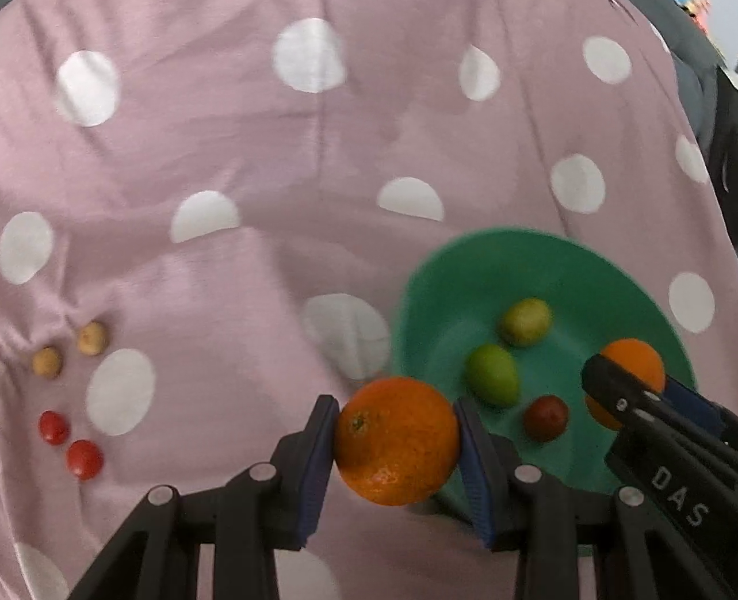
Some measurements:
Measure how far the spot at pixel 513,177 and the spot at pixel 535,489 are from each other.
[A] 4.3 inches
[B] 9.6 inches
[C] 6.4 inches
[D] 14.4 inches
D
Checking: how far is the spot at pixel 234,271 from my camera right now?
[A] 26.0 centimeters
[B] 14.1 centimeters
A
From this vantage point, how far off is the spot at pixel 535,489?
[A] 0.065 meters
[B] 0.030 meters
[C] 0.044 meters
A
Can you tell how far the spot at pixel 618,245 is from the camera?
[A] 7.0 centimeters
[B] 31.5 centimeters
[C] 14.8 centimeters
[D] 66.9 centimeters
B
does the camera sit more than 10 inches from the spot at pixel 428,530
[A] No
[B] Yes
A
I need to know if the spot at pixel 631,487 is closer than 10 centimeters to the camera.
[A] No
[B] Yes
B
